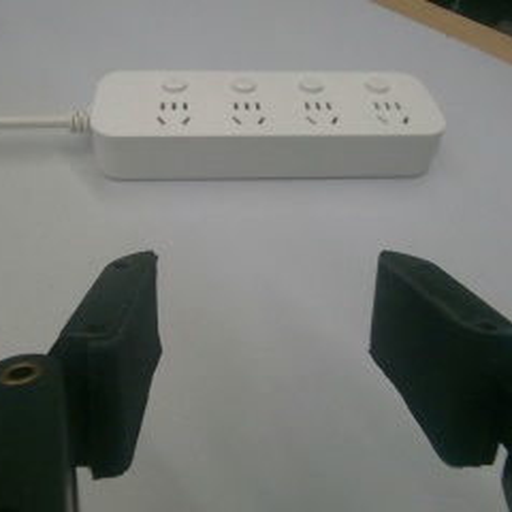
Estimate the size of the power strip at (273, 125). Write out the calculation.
Physical size ≈ 19.5 cm
Endpoints: (92, 125), (442, 125)
Apparent size = 442 - 92 = 350 px
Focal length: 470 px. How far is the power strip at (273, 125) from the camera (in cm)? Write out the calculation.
Distance = focal length * physical size / apparent size = 470 * 19.5 / 350 = 26.2 cm
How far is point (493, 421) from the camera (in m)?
0.073
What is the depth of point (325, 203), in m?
0.265
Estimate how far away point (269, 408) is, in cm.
18.7
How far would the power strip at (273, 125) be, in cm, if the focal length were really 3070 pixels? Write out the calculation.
Distance = focal length * physical size / apparent size = 3070 * 19.5 / 350 = 171.0 cm
